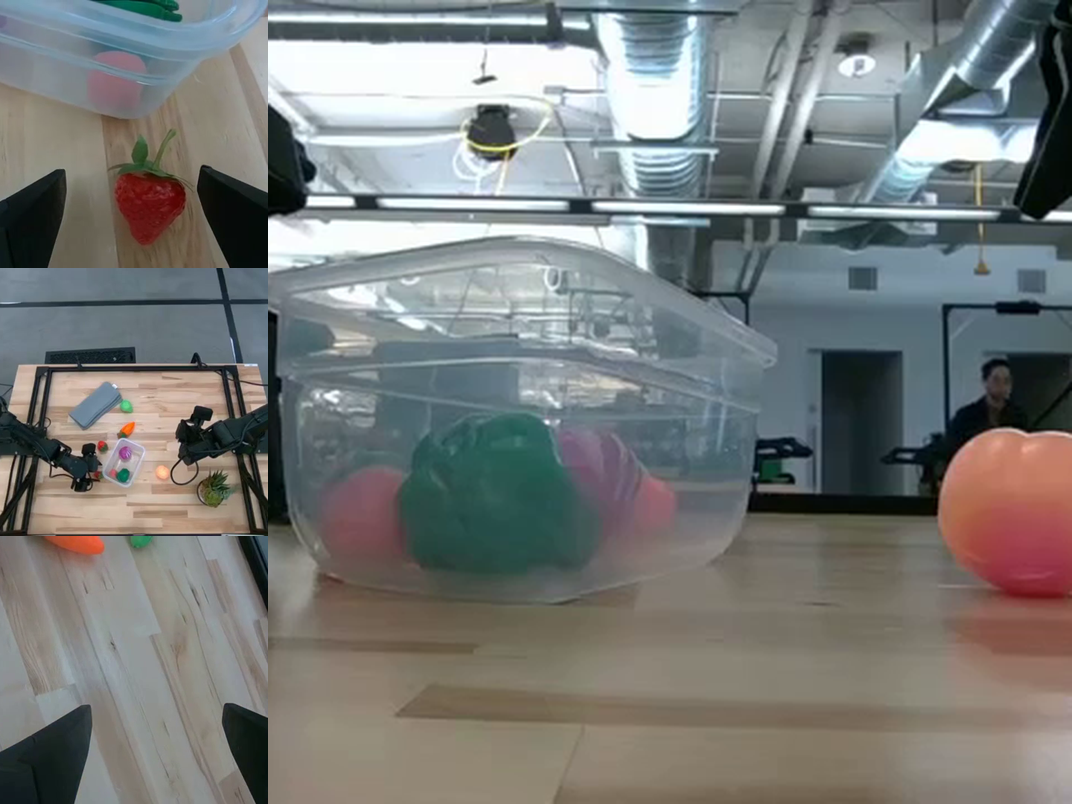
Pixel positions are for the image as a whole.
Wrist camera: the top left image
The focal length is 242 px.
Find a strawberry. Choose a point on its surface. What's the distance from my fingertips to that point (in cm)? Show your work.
Where the fingertips would meet: at (130, 179), depth ~ 11.0 cm
Strawberry: at (150, 200), depth ~ 10.1 cm
Forward = object depth - fingertip depth = 10.1 - 11.0 = -0.9 cm
Right of the fingertips ~ 0.8 cm
Down from the fingertips ~ 0.8 cm
Straight-line distance = sqrt(forward**2 + right**2 + down**2) = sqrt((-0.9)**2 + 0.8**2 + 0.8**2) = 1.4 cm
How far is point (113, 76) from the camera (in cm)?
8.2
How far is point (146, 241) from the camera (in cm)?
11.2
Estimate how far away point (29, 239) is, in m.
0.07
